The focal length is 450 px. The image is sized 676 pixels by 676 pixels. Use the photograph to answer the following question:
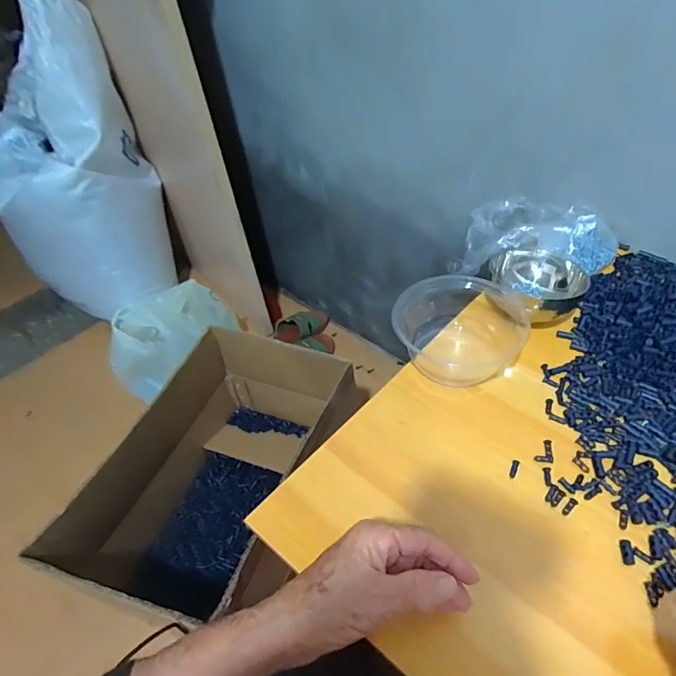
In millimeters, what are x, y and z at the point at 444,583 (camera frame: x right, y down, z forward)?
(72, 165, 280)

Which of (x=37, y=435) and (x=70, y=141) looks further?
(x=37, y=435)

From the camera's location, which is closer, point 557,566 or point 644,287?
point 557,566

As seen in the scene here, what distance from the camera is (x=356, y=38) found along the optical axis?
2.390 feet

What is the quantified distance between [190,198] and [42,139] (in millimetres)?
304

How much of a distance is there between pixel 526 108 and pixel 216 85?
0.63 m

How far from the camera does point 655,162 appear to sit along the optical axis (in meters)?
0.58

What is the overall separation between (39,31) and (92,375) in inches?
32.68

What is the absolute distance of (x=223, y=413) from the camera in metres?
0.98

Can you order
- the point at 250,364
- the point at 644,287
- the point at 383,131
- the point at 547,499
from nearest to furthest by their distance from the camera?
the point at 547,499 → the point at 644,287 → the point at 383,131 → the point at 250,364

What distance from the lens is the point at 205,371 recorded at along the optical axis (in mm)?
861

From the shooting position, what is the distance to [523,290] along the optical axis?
0.54 metres

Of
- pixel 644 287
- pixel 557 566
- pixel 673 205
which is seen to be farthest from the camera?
pixel 673 205

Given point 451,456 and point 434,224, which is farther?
point 434,224

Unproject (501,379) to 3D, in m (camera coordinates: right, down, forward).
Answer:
(0.175, 0.046, 0.457)

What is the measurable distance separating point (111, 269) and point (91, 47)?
48.6cm

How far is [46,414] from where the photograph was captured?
4.219 feet

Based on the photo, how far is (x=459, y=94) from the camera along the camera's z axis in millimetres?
656

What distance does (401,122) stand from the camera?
2.508ft

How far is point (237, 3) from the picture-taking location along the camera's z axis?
0.85 metres

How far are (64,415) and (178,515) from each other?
2.184 ft

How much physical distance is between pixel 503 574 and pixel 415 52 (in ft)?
2.27

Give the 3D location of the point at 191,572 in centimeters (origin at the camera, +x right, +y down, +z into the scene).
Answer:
(-26.2, 43.0, 81.3)
